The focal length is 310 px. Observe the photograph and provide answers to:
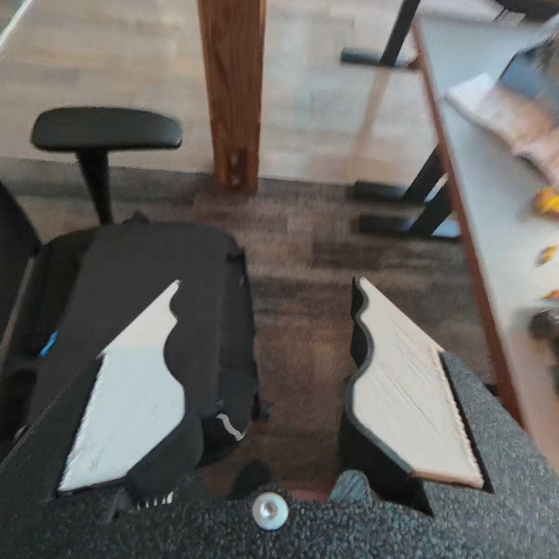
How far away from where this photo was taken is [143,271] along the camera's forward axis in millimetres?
592

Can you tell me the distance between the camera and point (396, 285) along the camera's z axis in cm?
126.8

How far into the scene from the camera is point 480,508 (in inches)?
2.07

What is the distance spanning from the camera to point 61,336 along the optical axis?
491 millimetres

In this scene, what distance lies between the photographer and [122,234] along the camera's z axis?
65.4 centimetres

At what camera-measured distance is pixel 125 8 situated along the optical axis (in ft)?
6.731

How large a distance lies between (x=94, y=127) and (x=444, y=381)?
64.8 cm

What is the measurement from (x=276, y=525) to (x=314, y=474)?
1022 mm

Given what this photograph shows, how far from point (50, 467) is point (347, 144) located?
1775 mm

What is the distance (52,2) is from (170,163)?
59.07 inches

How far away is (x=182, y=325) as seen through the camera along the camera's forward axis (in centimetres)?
52.2

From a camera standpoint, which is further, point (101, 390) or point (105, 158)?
point (105, 158)

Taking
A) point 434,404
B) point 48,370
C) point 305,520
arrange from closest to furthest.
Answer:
point 305,520 < point 434,404 < point 48,370

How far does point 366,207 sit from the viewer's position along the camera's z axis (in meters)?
1.451

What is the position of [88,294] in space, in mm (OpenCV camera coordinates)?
(-341, 31, 548)

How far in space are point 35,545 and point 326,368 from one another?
1.078 m

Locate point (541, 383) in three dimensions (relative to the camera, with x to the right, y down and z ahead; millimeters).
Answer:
(343, 138, 402)

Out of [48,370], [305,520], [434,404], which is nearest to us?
[305,520]

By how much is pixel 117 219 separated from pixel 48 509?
1.403 meters

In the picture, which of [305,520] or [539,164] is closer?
[305,520]

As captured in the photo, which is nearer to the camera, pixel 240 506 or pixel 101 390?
pixel 240 506

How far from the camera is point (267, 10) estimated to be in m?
2.204

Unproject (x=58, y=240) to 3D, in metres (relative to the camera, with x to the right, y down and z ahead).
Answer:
(-0.485, -0.081, 0.684)
